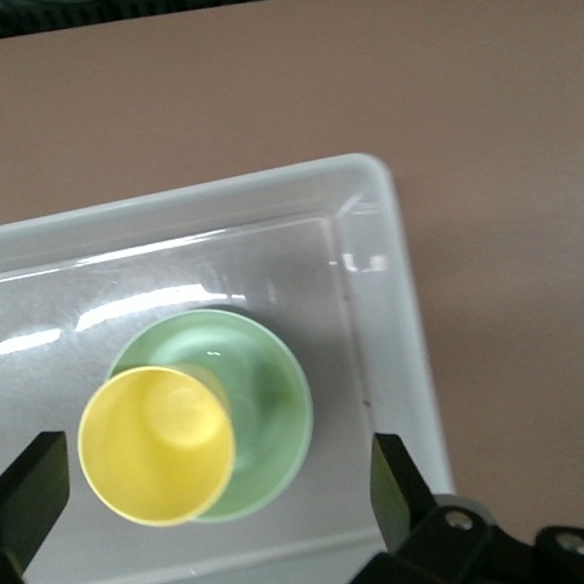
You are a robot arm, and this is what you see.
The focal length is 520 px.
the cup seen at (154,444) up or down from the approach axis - Down.
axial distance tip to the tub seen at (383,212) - 8.9 centimetres.
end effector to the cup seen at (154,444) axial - 14.8 centimetres.
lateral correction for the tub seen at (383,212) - 7.2 centimetres right.
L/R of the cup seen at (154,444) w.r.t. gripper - Left.
